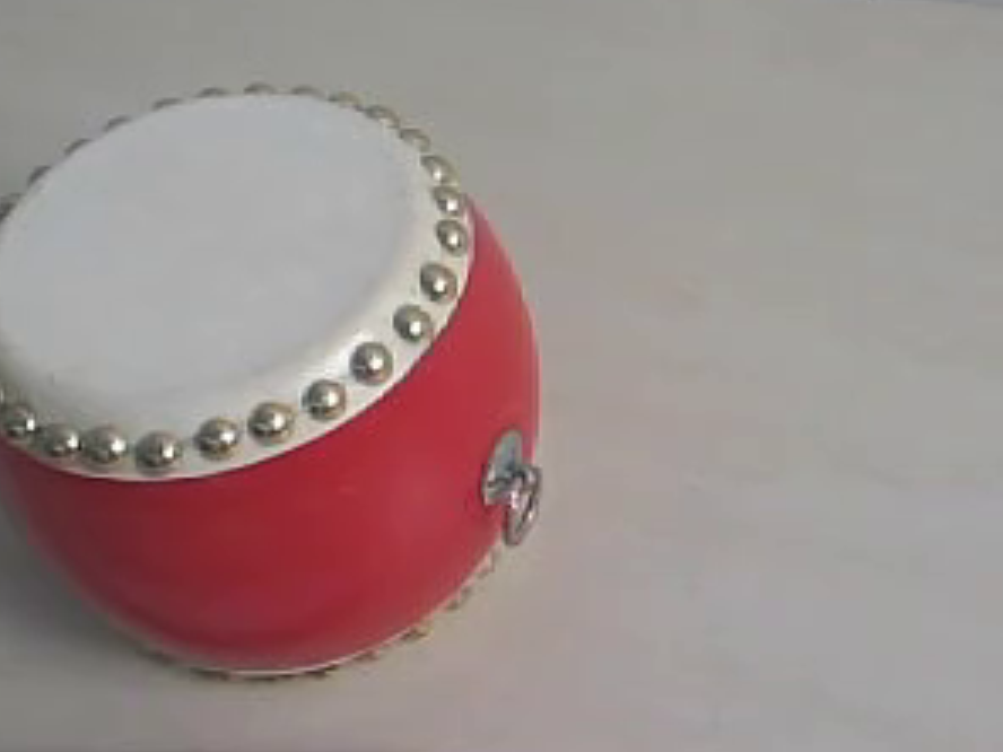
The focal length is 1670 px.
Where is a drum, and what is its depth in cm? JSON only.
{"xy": [245, 350], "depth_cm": 36.7}
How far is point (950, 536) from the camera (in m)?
0.441
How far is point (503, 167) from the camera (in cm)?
55.8
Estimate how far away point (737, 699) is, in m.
0.417
